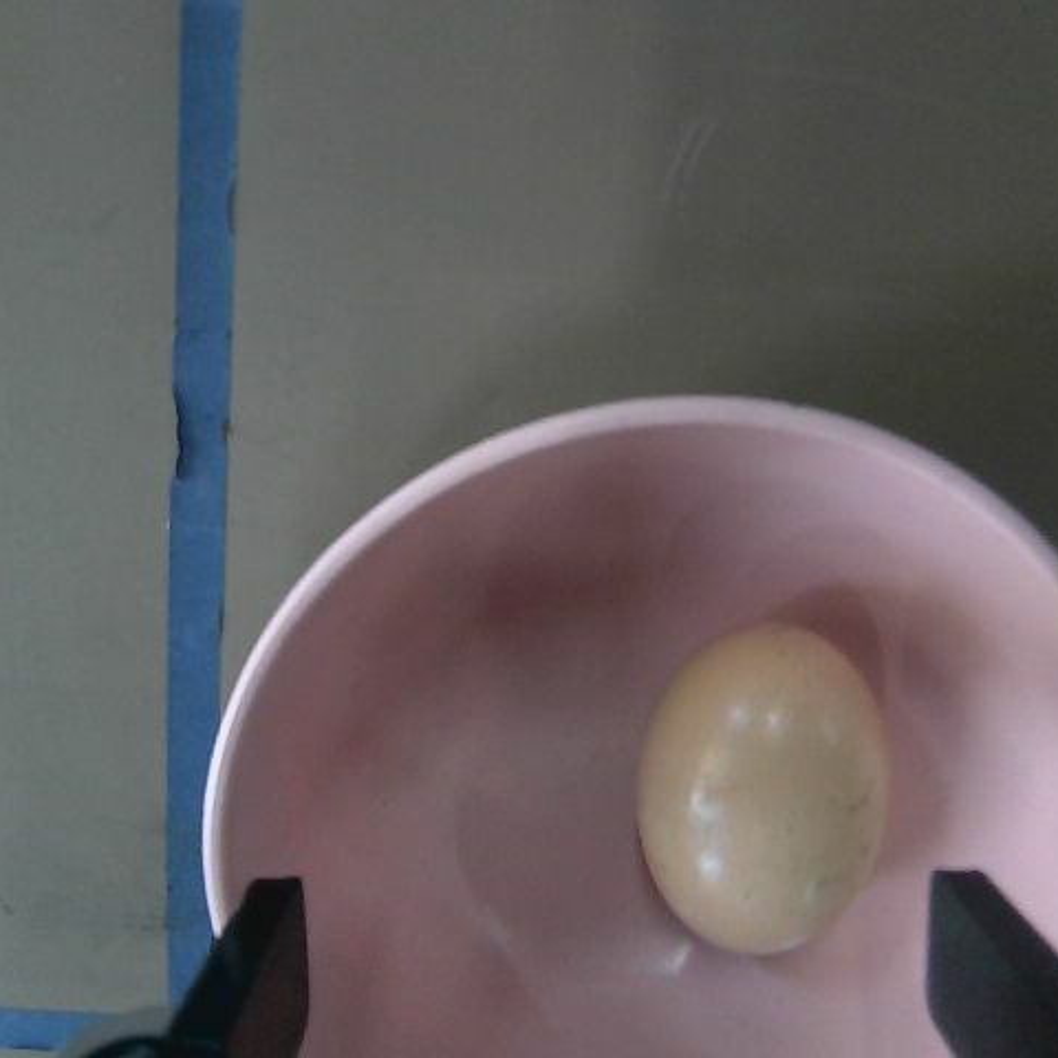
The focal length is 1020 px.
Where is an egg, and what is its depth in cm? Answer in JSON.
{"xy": [761, 770], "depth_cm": 16.9}
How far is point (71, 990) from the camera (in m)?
0.212
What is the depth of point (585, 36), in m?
0.171
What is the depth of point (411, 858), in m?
0.188
